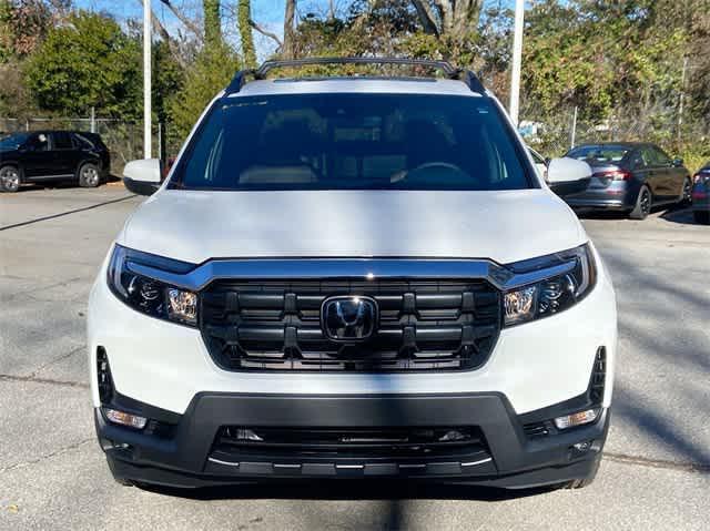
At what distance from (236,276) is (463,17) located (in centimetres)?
2428

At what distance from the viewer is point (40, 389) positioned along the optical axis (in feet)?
16.3

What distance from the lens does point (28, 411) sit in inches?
179

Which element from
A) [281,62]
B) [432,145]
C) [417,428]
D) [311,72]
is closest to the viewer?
[417,428]

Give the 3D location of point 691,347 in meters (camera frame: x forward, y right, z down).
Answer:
(6.06, 2.63, 0.64)

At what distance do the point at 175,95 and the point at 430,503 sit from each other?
2612 cm

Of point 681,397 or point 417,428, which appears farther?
point 681,397

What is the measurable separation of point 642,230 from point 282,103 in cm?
1108

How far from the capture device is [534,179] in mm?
3838

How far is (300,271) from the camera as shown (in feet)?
8.89

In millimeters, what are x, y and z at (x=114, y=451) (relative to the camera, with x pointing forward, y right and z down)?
(2910, -900, 698)

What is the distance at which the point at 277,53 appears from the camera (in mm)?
32438

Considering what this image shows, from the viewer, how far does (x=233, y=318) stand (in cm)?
276

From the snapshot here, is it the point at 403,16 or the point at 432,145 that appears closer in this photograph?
the point at 432,145

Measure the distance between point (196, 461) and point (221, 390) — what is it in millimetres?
277

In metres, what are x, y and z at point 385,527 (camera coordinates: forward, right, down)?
(3.18, 0.12, 1.07)

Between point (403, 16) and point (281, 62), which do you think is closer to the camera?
point (281, 62)

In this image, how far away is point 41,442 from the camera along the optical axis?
4.09 meters

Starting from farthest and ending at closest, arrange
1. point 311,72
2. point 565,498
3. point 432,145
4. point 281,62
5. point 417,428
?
point 311,72 > point 281,62 > point 432,145 > point 565,498 > point 417,428

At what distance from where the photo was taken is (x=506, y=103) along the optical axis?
24812mm

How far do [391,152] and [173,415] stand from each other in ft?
6.37

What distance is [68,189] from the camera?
23.1m

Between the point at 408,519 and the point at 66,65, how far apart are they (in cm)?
2566
